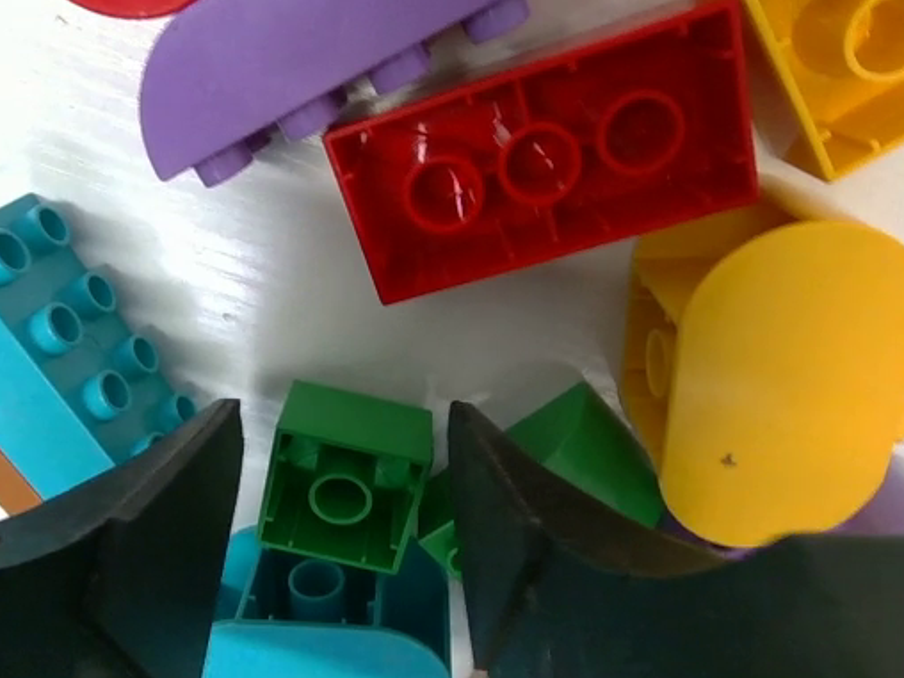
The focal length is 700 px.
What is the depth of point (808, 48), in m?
0.108
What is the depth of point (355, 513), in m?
0.144
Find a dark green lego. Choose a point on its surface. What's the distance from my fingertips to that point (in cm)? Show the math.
Where the fingertips would meet: at (342, 419), depth ≈ 14.9 cm
Dark green lego: at (351, 454), depth ≈ 14.5 cm
Ahead = object depth - fingertip depth = 14.5 - 14.9 = -0.4 cm
Right of the fingertips ≈ 0.2 cm
Down from the fingertips ≈ 0.7 cm
Total distance = sqrt(ahead^2 + right^2 + down^2) = sqrt((-0.4)^2 + 0.2^2 + 0.7^2) = 0.8 cm
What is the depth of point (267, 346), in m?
0.153
